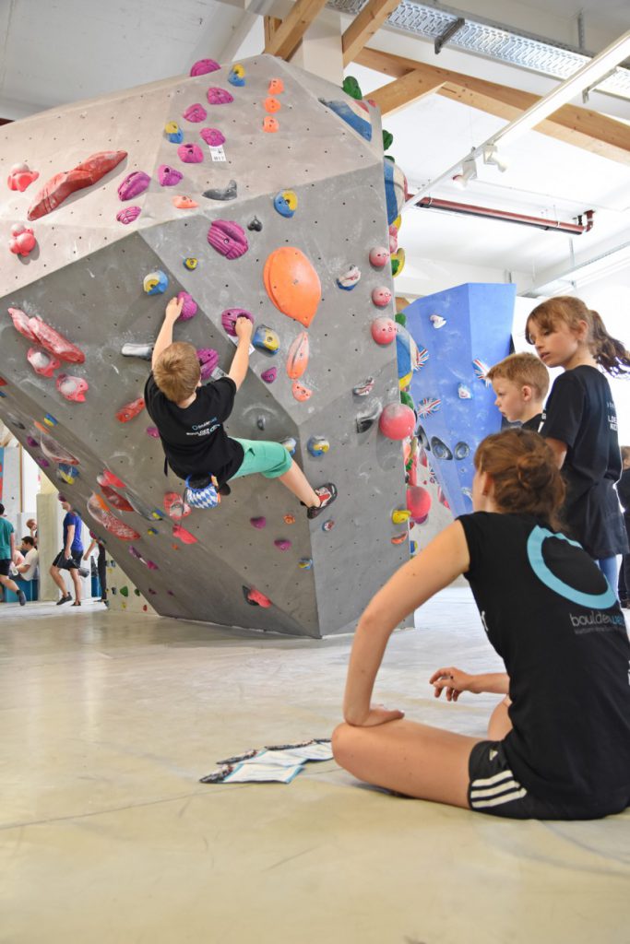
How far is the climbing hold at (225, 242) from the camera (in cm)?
368.9
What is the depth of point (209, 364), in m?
3.78
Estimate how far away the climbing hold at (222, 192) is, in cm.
369.3
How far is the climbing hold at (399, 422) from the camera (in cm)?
444.9
